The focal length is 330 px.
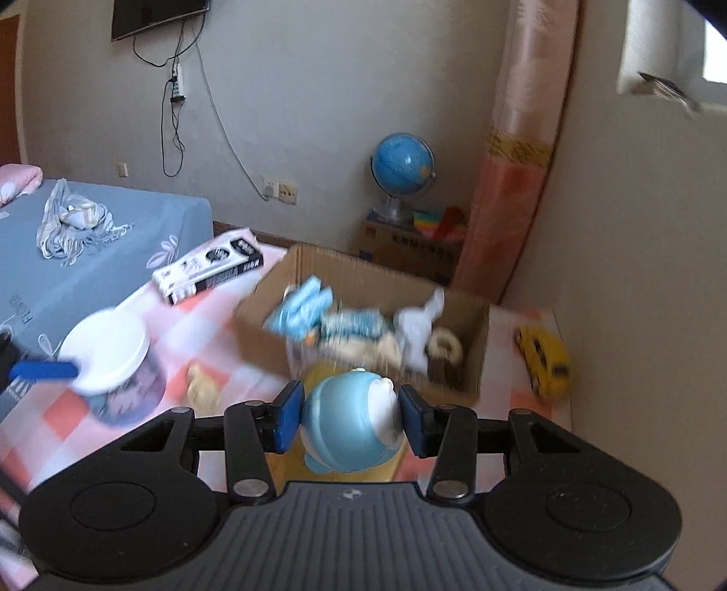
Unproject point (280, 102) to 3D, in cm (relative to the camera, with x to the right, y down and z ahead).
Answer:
(-28.1, -81.8, 112.1)

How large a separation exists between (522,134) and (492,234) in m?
0.260

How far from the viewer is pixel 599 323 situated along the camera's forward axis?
1.044ft

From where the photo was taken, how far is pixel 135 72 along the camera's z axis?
1.145 m

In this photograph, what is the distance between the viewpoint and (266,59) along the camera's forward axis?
101.8 cm

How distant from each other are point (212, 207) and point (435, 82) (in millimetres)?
1172

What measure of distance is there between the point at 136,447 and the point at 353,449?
74 mm

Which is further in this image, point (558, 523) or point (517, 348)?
point (517, 348)

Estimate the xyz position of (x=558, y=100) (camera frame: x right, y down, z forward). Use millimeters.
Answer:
(454, -464, 534)

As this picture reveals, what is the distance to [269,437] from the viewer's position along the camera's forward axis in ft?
0.304

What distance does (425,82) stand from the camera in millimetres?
934

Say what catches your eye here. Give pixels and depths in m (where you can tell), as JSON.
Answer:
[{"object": "cardboard box", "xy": [258, 313]}, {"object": "round blue-and-white plush toy", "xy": [347, 425], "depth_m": 0.116}, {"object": "white rag", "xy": [420, 325], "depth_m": 0.341}, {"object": "tabletop", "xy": [500, 400], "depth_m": 0.331}]

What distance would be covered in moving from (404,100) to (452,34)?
30.7 cm

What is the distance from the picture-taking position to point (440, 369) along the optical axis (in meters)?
0.323

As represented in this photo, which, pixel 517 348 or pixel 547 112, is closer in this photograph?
pixel 517 348

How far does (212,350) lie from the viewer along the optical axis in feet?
1.151

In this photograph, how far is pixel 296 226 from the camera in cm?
144.3

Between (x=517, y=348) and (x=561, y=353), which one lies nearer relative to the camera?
(x=561, y=353)
